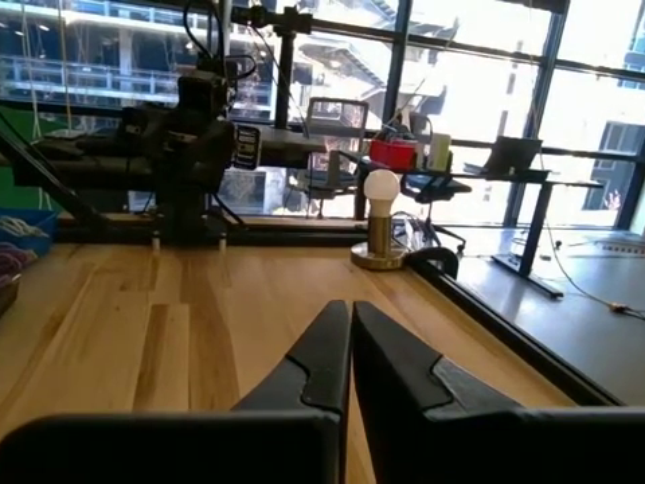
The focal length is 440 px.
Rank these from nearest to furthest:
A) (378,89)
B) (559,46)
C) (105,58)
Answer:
1. (105,58)
2. (378,89)
3. (559,46)

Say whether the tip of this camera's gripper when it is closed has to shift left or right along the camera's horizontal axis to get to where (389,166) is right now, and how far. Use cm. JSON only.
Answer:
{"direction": "right", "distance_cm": 37.8}

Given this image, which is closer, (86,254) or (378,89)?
(86,254)

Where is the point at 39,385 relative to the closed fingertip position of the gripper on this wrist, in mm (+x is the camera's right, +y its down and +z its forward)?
(-248, 102, 250)

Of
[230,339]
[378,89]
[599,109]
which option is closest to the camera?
[230,339]

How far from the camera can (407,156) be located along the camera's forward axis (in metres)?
2.510

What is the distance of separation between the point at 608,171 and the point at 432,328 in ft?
16.335

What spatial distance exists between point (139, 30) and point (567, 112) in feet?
12.589

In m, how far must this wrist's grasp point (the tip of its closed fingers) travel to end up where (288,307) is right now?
0.453

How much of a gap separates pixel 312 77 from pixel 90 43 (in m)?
1.629

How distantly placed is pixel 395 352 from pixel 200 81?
558mm

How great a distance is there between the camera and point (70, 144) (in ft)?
3.479

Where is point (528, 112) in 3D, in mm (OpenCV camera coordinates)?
(1899, -1195, 4052)

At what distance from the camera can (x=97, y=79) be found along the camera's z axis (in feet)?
10.220

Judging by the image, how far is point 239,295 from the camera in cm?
57.2

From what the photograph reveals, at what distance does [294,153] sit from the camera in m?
1.101

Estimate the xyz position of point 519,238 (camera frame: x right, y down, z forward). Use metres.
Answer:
(1.810, -0.030, 4.048)

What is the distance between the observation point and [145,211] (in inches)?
33.59

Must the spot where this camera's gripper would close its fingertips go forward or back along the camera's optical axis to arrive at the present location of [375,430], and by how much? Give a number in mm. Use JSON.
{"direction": "back", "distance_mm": 28}

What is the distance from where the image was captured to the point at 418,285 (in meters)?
0.674

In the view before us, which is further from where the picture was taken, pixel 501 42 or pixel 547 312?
pixel 501 42

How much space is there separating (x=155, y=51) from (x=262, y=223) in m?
2.909

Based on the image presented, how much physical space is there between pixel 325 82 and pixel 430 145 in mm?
1341

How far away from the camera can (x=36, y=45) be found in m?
2.972

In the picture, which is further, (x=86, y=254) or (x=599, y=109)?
(x=599, y=109)

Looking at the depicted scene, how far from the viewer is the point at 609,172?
456.6 centimetres

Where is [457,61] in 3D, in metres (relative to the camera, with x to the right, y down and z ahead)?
(1.145, -1.534, 3.725)
